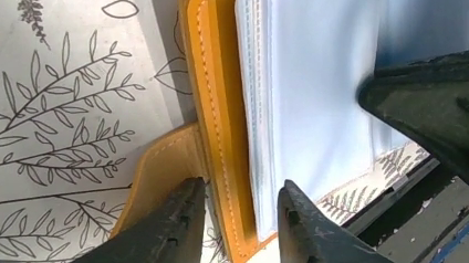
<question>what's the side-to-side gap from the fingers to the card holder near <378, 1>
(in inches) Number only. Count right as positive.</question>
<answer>1.9</answer>
